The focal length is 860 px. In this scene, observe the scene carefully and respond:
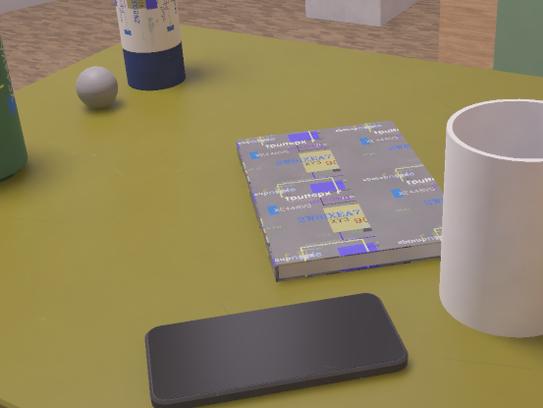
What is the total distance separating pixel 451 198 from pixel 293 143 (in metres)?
0.24

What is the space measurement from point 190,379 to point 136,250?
15.9cm

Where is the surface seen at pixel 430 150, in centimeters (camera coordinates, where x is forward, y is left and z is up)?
(71.5, -13.2, 4.4)

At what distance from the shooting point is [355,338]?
0.49 meters

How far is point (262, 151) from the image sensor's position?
0.70 meters

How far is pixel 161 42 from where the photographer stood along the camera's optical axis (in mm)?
850

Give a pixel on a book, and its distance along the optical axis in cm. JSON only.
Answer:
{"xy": [342, 200], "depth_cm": 62.5}

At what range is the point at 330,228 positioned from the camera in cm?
59.1

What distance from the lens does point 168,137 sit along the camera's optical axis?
0.77m

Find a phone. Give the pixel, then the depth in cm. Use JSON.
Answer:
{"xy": [271, 351], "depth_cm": 48.8}

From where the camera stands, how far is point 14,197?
2.259 feet

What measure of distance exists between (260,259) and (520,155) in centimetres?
18.3

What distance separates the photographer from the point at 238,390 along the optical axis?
1.517ft

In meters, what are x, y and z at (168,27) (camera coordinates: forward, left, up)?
(0.848, 0.101, 0.173)

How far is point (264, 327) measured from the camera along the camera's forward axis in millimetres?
507

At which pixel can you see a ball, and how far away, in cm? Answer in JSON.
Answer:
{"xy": [96, 87], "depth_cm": 81.3}
